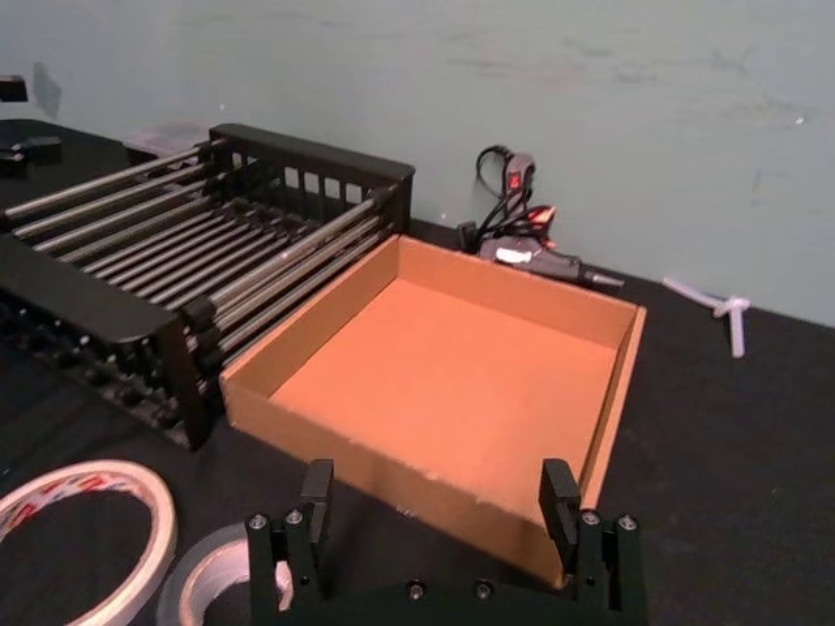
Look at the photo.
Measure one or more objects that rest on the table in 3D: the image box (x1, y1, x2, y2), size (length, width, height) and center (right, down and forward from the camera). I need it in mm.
1. cardboard box: [222, 236, 646, 583], [203, 201, 38], [24, 32, 328] mm

